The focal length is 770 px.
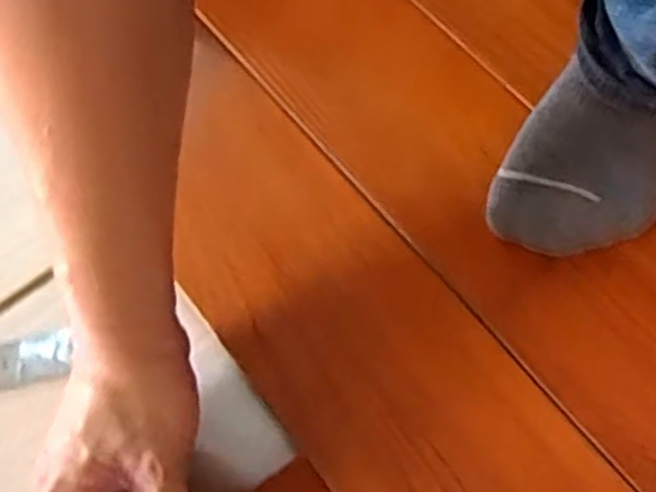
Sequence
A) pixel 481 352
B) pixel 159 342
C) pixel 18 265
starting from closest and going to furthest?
pixel 159 342, pixel 481 352, pixel 18 265

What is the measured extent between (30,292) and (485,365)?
0.296 meters

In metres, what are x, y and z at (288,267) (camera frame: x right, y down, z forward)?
(-0.022, 0.013, 0.484)

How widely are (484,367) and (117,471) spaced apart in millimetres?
205

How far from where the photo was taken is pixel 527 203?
459 millimetres

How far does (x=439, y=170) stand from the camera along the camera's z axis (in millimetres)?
505

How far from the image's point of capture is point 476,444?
1.415ft

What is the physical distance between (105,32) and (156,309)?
13.3 cm

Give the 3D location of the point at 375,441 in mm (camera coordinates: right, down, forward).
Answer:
(29, 111, 438)

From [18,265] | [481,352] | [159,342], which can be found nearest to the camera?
[159,342]

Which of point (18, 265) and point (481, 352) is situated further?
point (18, 265)

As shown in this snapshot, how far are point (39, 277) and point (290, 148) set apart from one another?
0.183 metres

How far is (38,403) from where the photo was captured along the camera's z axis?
0.488m

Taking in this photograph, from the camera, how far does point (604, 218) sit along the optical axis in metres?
0.448

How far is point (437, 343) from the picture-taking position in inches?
17.86

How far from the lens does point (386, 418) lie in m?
0.442

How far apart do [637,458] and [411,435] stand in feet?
0.418

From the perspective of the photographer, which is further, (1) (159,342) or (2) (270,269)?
(2) (270,269)

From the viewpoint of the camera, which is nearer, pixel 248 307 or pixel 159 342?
pixel 159 342

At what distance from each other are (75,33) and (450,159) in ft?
0.865

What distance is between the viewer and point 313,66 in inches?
21.02

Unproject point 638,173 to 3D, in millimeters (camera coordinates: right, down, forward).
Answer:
(192, -44, 455)

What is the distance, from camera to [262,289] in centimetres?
47.8
